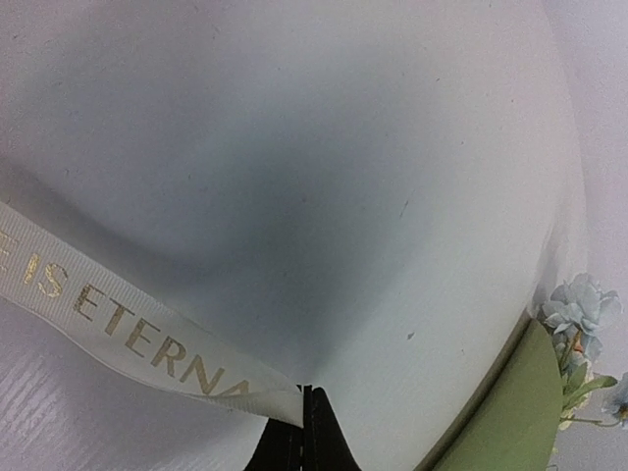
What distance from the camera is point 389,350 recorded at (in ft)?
0.463

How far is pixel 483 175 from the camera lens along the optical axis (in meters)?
0.171

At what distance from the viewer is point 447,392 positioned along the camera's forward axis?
18.0cm

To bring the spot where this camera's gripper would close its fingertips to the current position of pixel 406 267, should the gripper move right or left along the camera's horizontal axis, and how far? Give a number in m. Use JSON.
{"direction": "right", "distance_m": 0.044}

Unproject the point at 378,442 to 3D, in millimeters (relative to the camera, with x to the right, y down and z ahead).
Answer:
(38, 112, 148)

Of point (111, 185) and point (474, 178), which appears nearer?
point (111, 185)

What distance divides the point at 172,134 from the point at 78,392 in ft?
0.261

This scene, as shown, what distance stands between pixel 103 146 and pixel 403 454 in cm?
21.4

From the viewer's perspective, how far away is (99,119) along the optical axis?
7.3 cm

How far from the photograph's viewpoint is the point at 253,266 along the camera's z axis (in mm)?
101

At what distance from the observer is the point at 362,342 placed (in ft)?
0.429

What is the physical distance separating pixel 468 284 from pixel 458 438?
123 mm

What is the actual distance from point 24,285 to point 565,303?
33.3cm

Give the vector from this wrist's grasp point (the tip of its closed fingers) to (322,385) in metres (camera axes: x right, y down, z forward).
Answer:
(0.006, 0.010, 0.028)

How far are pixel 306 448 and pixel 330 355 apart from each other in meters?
0.058

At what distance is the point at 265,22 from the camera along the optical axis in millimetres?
94

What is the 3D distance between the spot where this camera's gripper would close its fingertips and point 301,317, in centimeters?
2.9

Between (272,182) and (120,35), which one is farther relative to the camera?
(272,182)

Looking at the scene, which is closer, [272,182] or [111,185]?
[111,185]

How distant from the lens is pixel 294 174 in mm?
106

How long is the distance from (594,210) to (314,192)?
551 mm

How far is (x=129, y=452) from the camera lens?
82 mm

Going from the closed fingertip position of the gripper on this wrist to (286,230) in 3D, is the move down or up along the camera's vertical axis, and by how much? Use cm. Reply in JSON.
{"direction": "up", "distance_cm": 5.2}

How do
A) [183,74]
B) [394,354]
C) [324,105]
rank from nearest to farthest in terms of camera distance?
[183,74], [324,105], [394,354]

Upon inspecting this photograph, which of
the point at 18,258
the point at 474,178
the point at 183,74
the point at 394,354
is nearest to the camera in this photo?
the point at 18,258

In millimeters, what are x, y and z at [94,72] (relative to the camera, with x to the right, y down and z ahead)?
(-56, -42, 70)

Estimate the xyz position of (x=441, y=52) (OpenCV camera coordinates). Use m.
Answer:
(0.068, -0.089, 0.143)
